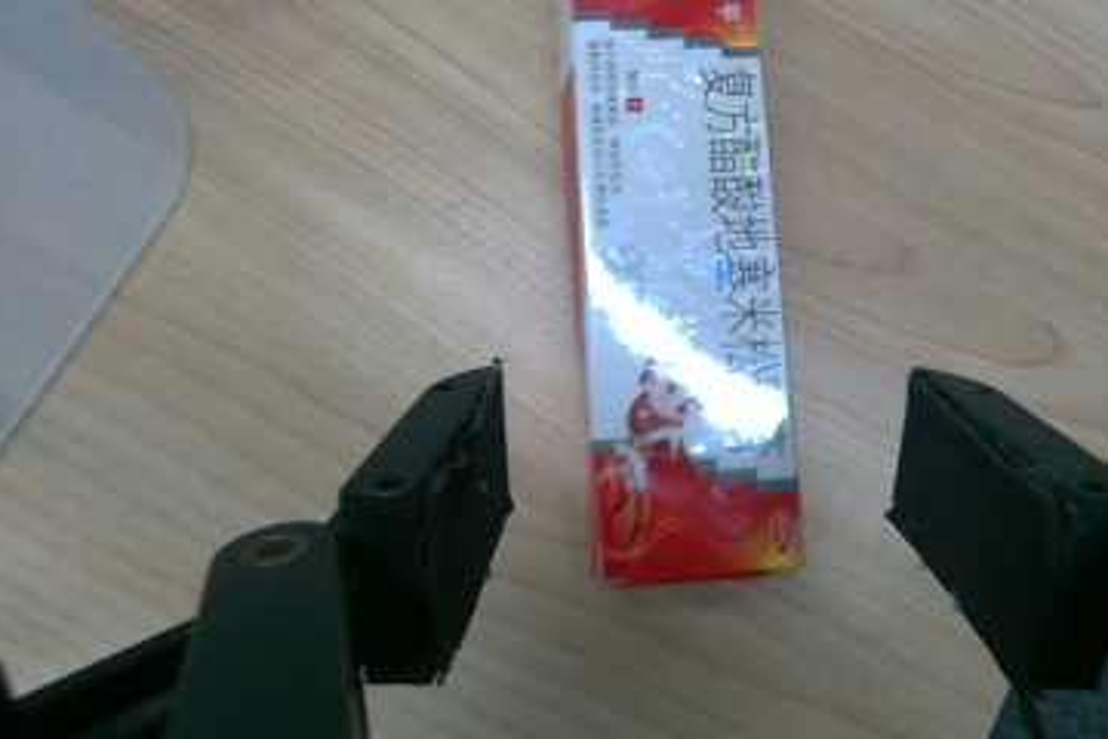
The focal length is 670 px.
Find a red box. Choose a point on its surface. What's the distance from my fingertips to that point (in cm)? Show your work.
Where the fingertips would meet: at (698, 408), depth ≈ 11.2 cm
Red box: at (687, 290), depth ≈ 13.4 cm
Forward = object depth - fingertip depth = 13.4 - 11.2 = 2.2 cm
Right of the fingertips ≈ 0.0 cm
Down from the fingertips ≈ -2.2 cm
Total distance = √(forward² + right² + down²) = √(2.2² + 0.0² + (-2.2)²) = 3.1 cm
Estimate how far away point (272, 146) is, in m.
0.16
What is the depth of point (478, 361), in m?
0.15
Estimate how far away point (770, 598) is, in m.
0.15
